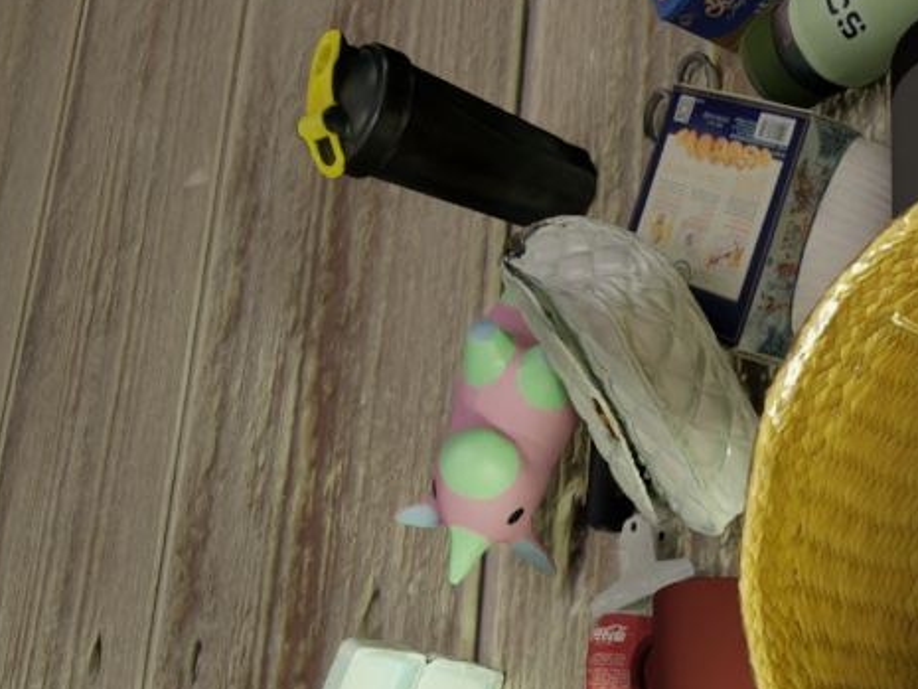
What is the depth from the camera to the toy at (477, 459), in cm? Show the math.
Opposite edges: (540, 345), (448, 583)
True span across the line of sight ~ 17.6 cm
Span in the image = sqrt((540 - 448)**2 + (583 - 345)**2) = 255 px
Focal length ~ 1810 px
Distance = focal length * true span / span in the image = 1810 * 17.6 / 255 = 124.9 cm
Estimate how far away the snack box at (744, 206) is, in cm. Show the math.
Opposite edges: (799, 108), (740, 357)
True span across the line of sight ~ 15.3 cm
Span in the image = sqrt((799 - 740)**2 + (357 - 108)**2) = 256 px
Distance = focal length * true span / span in the image = 1810 * 15.3 / 256 = 108.2 cm
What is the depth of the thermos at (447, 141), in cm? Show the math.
Opposite edges: (306, 97), (597, 173)
True span across the line of sight ~ 21.7 cm
Span in the image = sqrt((597 - 306)**2 + (173 - 97)**2) = 301 px
Distance = focal length * true span / span in the image = 1810 * 21.7 / 301 = 130.5 cm
